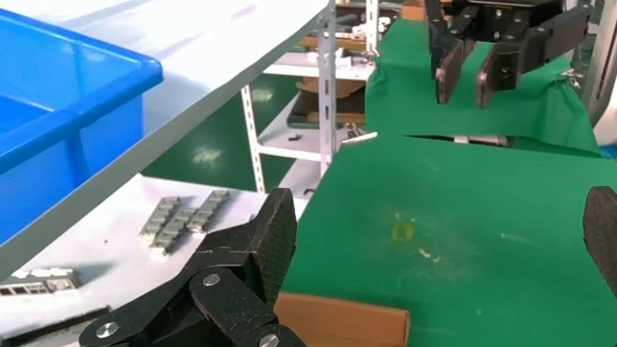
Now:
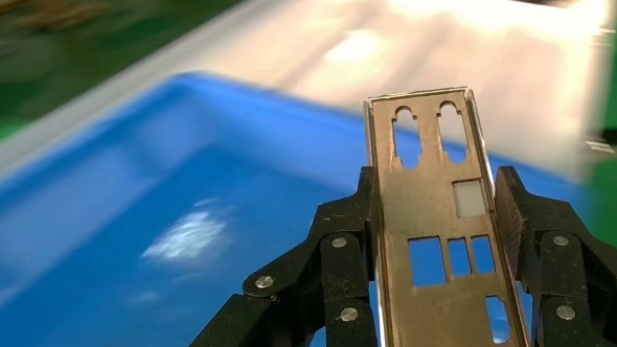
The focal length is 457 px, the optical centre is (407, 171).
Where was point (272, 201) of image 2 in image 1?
out of view
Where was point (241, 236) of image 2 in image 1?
out of view
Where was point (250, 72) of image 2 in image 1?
out of view
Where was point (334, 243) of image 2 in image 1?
on the gripper
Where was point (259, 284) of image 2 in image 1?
on the gripper
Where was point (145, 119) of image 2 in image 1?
out of view
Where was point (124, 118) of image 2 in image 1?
out of view
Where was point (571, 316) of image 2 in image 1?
on the gripper
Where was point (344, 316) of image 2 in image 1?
on the gripper
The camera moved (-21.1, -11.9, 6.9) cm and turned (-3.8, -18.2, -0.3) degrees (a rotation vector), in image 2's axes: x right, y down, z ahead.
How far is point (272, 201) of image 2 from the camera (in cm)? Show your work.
Same point in image 1: out of view, so can't triangulate
Depth by eye ≈ 40.8 cm
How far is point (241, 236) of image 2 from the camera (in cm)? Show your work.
Same point in image 1: out of view, so can't triangulate
Depth by eye ≈ 38.1 cm
